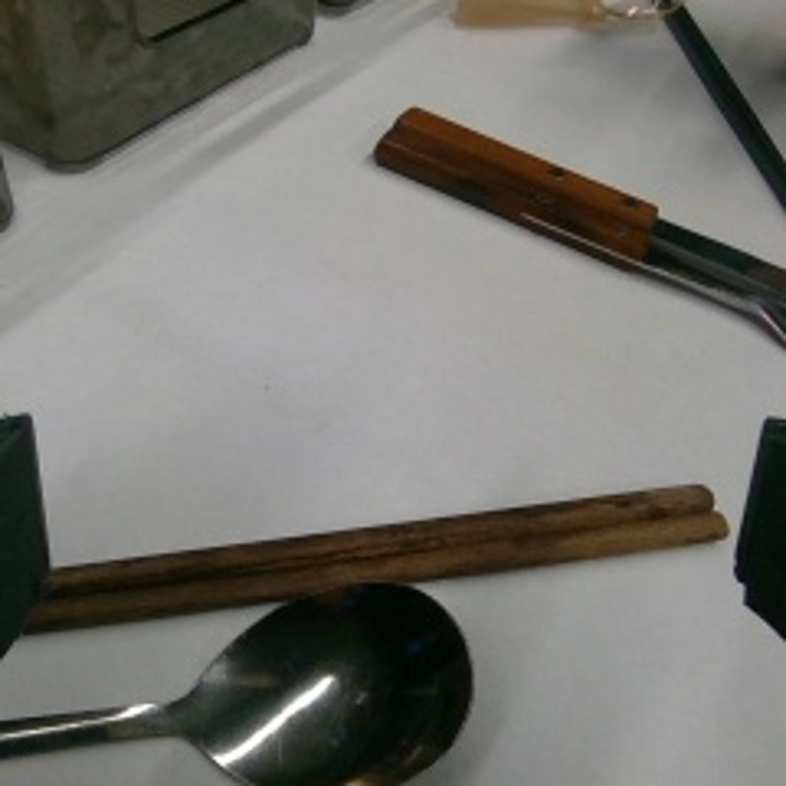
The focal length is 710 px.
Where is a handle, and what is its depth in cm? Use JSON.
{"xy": [591, 217], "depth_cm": 23.5}
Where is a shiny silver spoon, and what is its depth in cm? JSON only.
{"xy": [329, 702], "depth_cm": 12.7}
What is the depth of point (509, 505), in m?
0.170
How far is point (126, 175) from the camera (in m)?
0.236
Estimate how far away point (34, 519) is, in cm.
8.6
